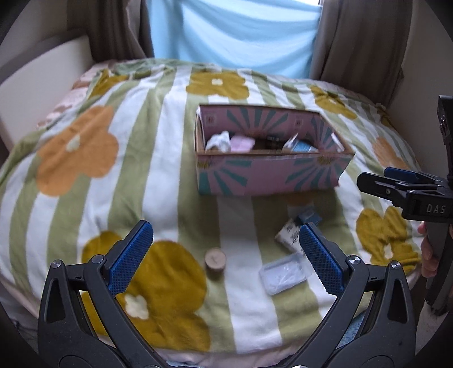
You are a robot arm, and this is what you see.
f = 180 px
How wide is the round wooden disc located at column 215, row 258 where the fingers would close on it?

Approximately 3.2 cm.

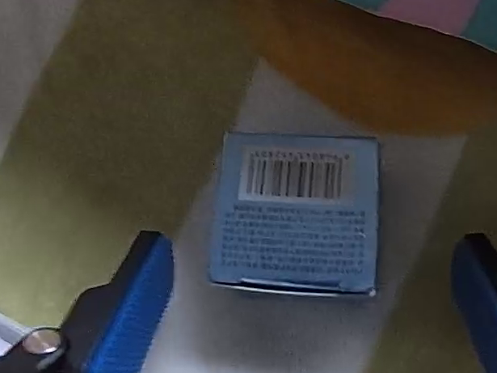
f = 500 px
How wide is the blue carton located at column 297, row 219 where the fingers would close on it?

Approximately 3.8 cm.

